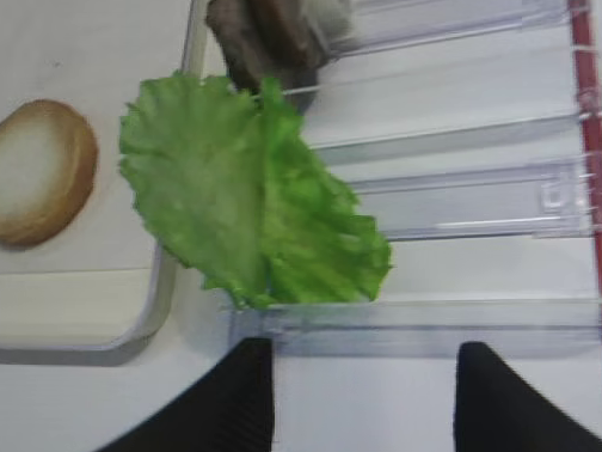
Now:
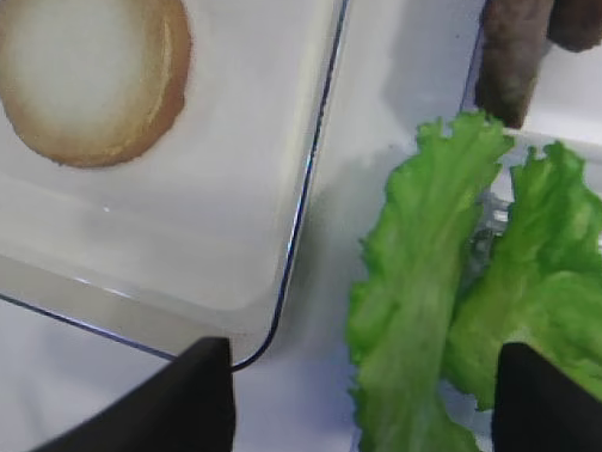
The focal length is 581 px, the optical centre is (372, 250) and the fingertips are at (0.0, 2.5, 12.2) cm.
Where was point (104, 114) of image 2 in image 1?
[33, 198]
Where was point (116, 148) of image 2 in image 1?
[43, 218]
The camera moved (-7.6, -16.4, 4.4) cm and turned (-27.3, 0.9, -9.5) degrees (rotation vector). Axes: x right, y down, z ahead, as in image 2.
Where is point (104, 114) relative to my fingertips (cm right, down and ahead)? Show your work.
Match in image 1: (33, 198)
Lens distortion: small
With the camera's turn undone = (33, 198) rotated by (27.3, -0.9, 9.5) degrees = (-10, -196)
Disparity in y = -196 - 114 = -310 px
Pixels from centre = -196 - 250 = -446 px
Depth = (focal length * move down - pixels from centre * move ahead) / disparity = (581 * (-16.4) - (-446) * 4.4) / (-310) = (-9528.4 - (-1962.4)) / (-310) = -7566 / (-310) = 24.4 cm
Right of the camera ≈ -11.1 cm
Down from the camera ≈ -5.7 cm
Offset = (right, down, depth) - fingertips = (-11.1, -5.7, 24.4) - (0.0, 2.5, 12.2) = (-11.1, -8.2, 12.2) cm
Is that point where the fingertips would close? no
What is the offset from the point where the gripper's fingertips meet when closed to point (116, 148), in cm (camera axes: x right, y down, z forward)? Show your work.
Match in image 1: (43, 218)
Lens distortion: small
With the camera's turn undone = (43, 218) rotated by (27.3, -0.9, 9.5) degrees = (5, -164)
Disparity in y = -164 - 148 = -312 px
Pixels from centre = -164 - 250 = -414 px
Depth = (focal length * move down - pixels from centre * move ahead) / disparity = (581 * (-16.4) - (-414) * 4.4) / (-312) = (-9528.4 - (-1821.6)) / (-312) = -7706.8 / (-312) = 24.7 cm
Right of the camera = (x - centre x) * depth / focal length = (116 - 372) * 24.7 / 581 = -10.9 cm
Down from the camera = (y - centre y) * depth / focal length = (148 - 250) * 24.7 / 581 = -4.3 cm
Offset = (right, down, depth) - fingertips = (-10.9, -4.3, 24.7) - (0.0, 2.5, 12.2) = (-10.9, -6.8, 12.5) cm
Is that point where the fingertips would close? no
